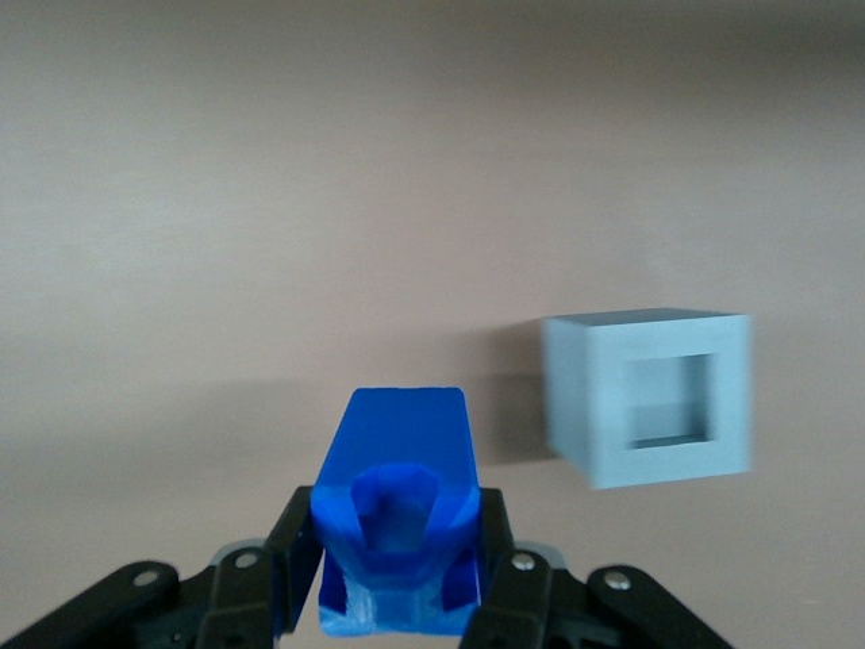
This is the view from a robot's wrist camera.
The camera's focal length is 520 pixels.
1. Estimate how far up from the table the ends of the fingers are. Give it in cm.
19.4
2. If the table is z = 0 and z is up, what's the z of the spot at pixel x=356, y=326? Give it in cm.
0.0
